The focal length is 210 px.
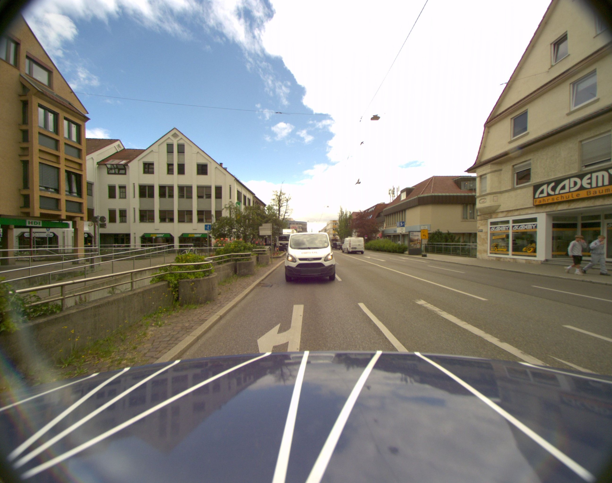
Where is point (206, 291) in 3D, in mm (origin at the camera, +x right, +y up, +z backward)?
(-2447, -1161, -5240)

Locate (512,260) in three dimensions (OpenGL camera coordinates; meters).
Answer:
(13.43, -1.04, -14.03)

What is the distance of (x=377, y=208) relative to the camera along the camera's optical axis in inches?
2704

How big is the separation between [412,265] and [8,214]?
22783mm

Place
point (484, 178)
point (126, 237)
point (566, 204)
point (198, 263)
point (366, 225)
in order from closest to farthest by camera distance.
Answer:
point (198, 263), point (566, 204), point (484, 178), point (126, 237), point (366, 225)

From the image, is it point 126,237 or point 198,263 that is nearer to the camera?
point 198,263

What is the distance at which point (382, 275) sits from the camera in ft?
32.6

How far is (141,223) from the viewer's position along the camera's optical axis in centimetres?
2906

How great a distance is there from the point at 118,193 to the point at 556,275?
4285 centimetres

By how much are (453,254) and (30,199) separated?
3463 centimetres

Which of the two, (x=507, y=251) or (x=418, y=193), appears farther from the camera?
(x=418, y=193)

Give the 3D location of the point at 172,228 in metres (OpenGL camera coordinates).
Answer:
(-18.43, 2.10, -29.42)

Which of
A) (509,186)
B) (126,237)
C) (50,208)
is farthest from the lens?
(126,237)

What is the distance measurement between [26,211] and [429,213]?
3787 cm

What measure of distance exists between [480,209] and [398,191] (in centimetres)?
6494

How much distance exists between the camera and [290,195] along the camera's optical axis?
49.8 m

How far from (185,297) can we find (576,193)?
56.8 feet

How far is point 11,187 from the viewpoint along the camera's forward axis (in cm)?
1129

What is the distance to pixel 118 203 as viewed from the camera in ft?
96.6

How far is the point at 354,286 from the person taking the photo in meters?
7.78

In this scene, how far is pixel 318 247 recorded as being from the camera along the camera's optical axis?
33.2ft

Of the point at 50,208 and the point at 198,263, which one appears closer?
the point at 198,263

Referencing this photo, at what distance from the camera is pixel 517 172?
45.9 feet
